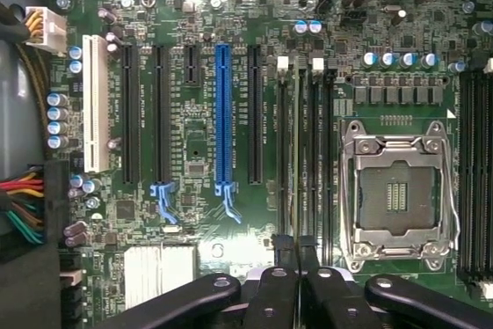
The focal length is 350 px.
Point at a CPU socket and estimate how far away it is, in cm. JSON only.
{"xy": [397, 206], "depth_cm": 23.5}
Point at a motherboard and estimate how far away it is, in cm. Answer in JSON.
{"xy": [297, 107], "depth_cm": 22.7}
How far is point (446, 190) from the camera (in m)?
0.24
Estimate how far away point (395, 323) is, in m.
0.10
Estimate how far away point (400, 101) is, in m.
0.23
